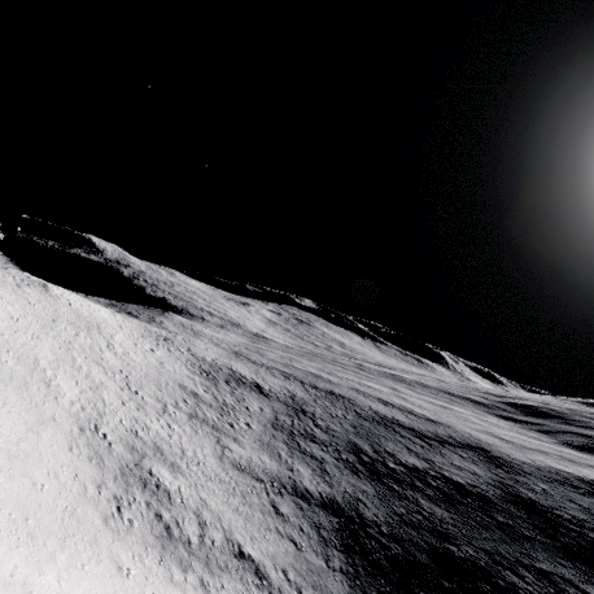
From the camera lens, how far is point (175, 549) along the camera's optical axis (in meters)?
25.8

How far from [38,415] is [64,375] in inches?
315

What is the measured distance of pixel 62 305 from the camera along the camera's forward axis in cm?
5217

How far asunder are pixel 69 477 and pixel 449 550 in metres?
35.6

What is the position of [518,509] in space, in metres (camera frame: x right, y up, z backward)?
(28.27, -27.50, -52.61)

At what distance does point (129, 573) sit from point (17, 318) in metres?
28.8

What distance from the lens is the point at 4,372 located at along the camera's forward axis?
30.7m

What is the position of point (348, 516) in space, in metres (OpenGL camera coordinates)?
(5.10, -22.35, -40.58)

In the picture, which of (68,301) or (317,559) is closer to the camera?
(317,559)

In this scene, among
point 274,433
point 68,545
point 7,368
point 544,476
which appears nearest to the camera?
point 68,545

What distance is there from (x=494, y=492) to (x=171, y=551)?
4801 cm

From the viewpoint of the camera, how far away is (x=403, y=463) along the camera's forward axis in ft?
191

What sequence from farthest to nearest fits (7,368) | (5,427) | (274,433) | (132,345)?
1. (132,345)
2. (274,433)
3. (7,368)
4. (5,427)

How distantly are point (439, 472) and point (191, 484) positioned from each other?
130ft

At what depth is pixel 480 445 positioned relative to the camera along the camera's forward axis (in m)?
78.7

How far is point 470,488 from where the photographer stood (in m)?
55.8

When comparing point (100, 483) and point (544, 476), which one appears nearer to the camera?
point (100, 483)

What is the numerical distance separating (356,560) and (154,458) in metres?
19.5

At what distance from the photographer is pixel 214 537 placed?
2912 cm

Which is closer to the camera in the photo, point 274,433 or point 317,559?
point 317,559

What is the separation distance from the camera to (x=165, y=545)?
84.0ft

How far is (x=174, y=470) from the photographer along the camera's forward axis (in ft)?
111

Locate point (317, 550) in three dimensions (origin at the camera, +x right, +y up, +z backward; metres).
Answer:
(1.67, -21.69, -33.90)
